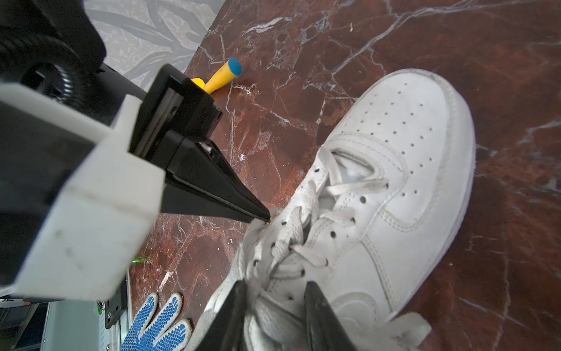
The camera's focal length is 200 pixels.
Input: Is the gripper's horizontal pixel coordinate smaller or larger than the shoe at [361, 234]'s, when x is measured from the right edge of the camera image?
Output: Larger
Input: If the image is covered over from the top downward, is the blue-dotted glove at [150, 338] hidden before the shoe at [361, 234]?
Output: No
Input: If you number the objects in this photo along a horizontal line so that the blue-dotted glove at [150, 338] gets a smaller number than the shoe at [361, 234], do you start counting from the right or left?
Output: Left
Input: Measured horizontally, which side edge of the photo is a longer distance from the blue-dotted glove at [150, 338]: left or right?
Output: Right
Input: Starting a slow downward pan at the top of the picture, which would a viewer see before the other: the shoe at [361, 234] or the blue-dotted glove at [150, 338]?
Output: The shoe
